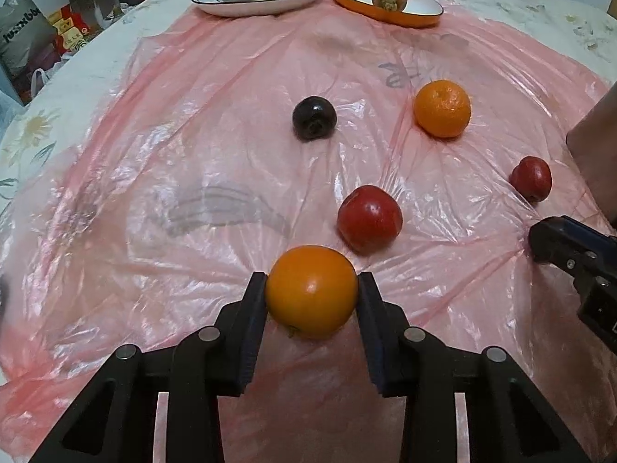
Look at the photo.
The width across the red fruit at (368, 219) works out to 3.3 cm.
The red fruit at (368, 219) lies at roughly 13.4 cm from the camera.
